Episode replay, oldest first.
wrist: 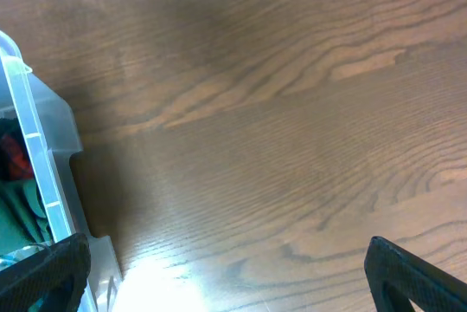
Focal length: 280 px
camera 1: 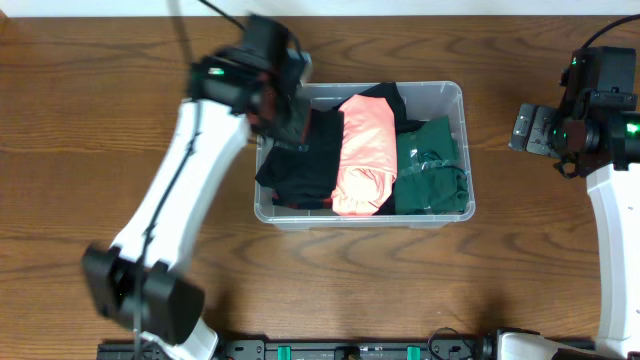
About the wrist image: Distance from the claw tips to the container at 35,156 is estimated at 17.5 centimetres.
